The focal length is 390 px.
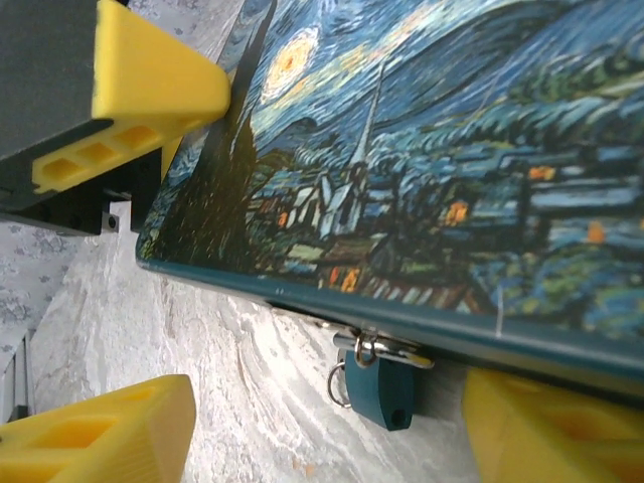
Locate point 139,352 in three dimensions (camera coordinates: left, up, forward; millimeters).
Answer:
(133, -80, 281)

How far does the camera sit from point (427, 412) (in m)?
0.118

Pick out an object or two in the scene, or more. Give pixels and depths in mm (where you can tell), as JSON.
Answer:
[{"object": "small silvery ring", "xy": [337, 382]}, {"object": "blue-and-yellow printed box", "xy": [453, 151], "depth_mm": 53}, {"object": "metal hasp", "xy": [387, 352], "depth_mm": 88}]

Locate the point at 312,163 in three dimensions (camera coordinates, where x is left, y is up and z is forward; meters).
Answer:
(0.002, 0.015, 0.075)

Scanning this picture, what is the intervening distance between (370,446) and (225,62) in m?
0.140

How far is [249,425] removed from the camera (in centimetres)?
17.1

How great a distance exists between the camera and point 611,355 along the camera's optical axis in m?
0.033

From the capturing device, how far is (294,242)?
0.229 feet

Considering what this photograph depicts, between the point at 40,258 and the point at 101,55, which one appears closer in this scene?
the point at 101,55

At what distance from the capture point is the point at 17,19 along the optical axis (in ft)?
0.303

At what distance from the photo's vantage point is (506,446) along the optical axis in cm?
7.3

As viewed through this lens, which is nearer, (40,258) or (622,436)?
(622,436)

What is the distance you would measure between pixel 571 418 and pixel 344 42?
0.087 m

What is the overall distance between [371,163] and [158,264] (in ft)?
0.249

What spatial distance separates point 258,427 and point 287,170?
12.8 cm

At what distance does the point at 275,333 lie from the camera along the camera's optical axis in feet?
0.600

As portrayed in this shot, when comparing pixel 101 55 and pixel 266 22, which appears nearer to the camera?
pixel 101 55

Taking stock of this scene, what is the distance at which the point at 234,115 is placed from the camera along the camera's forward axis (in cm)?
11.4
